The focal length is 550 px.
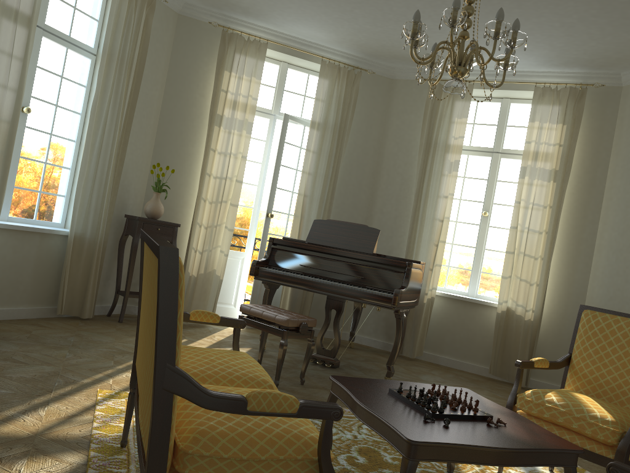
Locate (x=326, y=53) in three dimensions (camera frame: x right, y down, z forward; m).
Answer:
(0.14, -2.28, 6.83)

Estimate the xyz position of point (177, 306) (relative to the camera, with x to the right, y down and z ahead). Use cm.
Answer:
(-38, 19, 149)

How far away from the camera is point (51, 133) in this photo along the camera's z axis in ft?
17.7

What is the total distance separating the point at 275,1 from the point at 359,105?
1.83 m

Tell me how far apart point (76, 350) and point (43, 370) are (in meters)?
0.65

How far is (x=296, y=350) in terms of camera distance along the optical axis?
5.91m

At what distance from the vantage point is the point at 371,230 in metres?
5.24

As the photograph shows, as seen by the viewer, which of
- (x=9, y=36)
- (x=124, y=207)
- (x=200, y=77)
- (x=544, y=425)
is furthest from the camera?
(x=200, y=77)

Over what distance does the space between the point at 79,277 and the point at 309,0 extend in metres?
3.63

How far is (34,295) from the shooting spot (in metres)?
5.15

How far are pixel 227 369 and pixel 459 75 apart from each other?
1989 millimetres

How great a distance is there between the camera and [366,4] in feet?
17.8

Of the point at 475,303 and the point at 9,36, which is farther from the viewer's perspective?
the point at 475,303

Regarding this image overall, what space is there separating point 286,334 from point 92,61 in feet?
11.9

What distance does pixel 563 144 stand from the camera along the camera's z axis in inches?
240

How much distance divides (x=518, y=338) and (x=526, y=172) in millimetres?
1897

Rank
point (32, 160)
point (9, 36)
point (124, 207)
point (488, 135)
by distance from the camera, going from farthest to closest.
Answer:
point (488, 135) > point (124, 207) > point (32, 160) > point (9, 36)

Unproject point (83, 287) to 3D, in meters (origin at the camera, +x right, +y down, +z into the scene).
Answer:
(-2.31, 0.51, 5.47)

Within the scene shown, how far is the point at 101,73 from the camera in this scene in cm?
524

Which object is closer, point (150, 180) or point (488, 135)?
point (150, 180)

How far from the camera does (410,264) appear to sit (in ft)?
16.0

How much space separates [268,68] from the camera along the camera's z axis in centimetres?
697

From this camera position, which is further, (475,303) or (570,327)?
(475,303)
